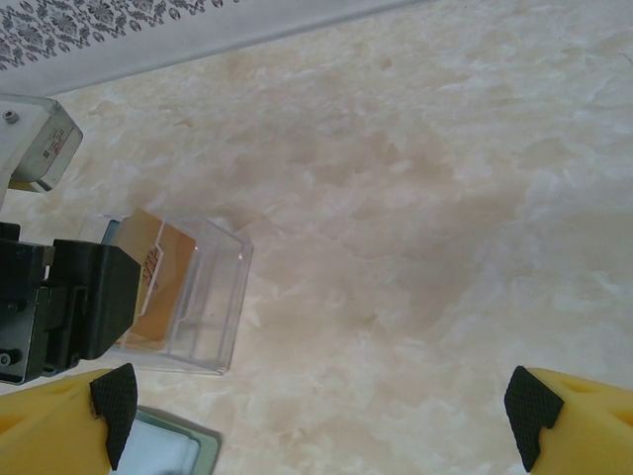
Pixel x=20, y=36 — depth (centimetres)? No need to be exact.
Answer:
~52 cm
distance from camera to pixel x=110, y=265 (centimetres)? No need to be exact.
Answer:
~19 cm
Work out whether pixel x=410, y=428 or pixel x=374, y=235 is the more distant one.
Answer:
Pixel x=374, y=235
Give me the range from the camera to pixel x=509, y=445. Measure in centimetres. No need to be exact.
Answer:
~21 cm
Estimate depth: pixel x=351, y=257. Measure in centimetres. No need to be exact.
Answer:
~29 cm
Taking depth into account, what's the distance between pixel x=110, y=265 and pixel x=410, y=428 (centimetres)? No need to be exact.
Answer:
~19 cm
depth of pixel x=473, y=319
Measure in centimetres. No need to be exact.
Answer:
~24 cm
